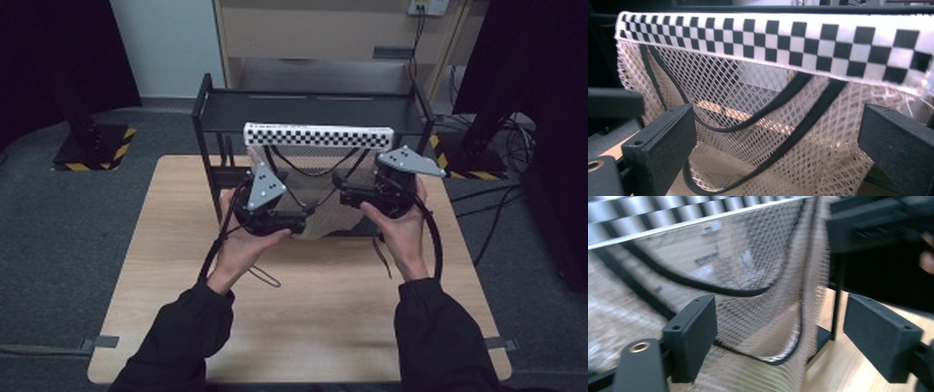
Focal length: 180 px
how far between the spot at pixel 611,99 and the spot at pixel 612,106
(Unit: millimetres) Roughly 6mm.
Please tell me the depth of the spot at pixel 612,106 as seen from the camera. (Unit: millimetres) Roughly 136mm.
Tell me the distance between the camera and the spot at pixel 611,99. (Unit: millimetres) Roughly 136mm.
